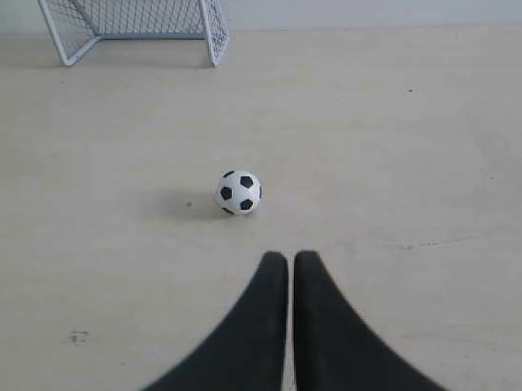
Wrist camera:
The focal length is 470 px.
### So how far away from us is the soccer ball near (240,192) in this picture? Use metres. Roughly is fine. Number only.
0.35

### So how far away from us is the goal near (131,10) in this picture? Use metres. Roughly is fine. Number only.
0.65

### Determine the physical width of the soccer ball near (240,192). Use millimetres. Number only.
37

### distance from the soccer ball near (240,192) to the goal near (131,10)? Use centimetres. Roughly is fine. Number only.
42

